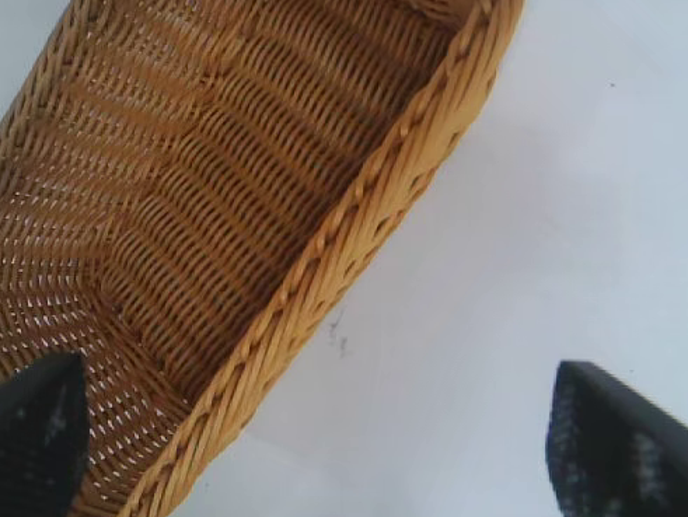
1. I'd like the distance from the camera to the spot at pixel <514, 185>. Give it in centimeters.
28.7 cm
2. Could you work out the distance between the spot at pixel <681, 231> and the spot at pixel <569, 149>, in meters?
0.050 m
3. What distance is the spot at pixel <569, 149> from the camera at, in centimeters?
28.2 cm
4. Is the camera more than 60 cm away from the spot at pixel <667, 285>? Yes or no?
no
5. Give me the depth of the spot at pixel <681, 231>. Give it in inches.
10.6 in
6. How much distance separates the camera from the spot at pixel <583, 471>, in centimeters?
11.3 cm
